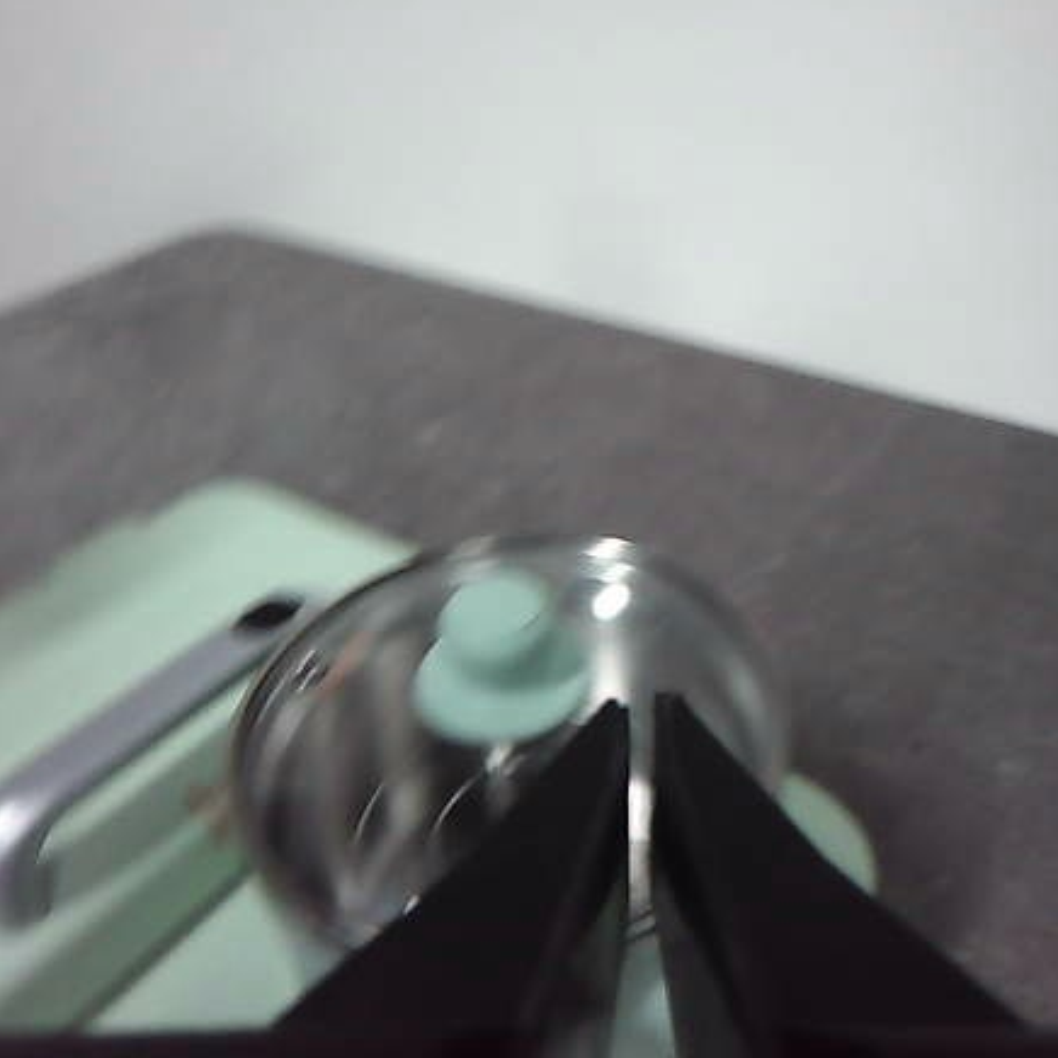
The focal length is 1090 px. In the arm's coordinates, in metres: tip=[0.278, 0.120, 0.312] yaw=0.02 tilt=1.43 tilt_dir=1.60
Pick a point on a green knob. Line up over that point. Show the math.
Green knob: pixel (498, 634)
Where the gripper would land: below the picture
Gap right in the picture ≈ -0.042 m
Gap up in the picture ≈ 0.139 m
Picture right, in the arm's axes = (cos(yaw), sin(yaw)) = (cos(0.02), sin(0.02)) = (1.000, 0.020)
Picture up, in the arm's axes = (-sin(yaw), cos(yaw)) = (-0.020, 1.000)
Move = gap right × picture right + gap up × picture up = -0.042 × (1.000, 0.020) + 0.139 × (-0.020, 1.000) = (-0.045, 0.138) m
Goal = tip + move = (0.278, 0.120) + (-0.045, 0.138) = (0.233, 0.258) m
Distance to move = √((-0.045)² + 0.138²) = 0.145 m
Lined up before moving (within 0.02 m)? 0.145 ≥ 0.02, so no
